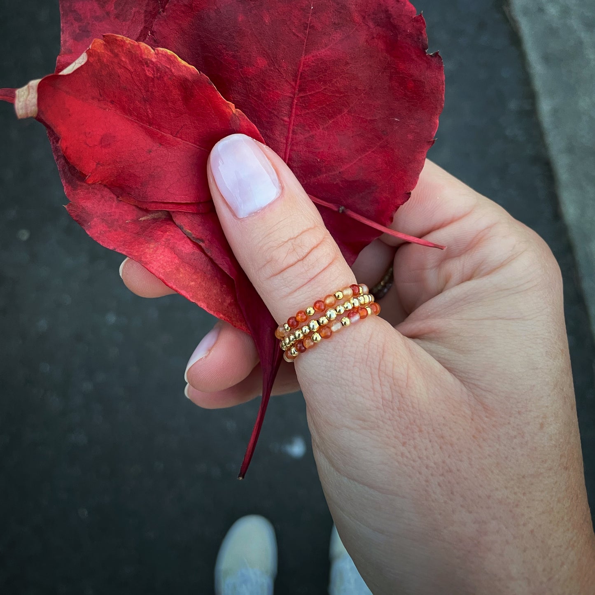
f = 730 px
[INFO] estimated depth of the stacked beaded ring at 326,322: 16.1 cm.
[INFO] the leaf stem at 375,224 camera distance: 16.1 cm.
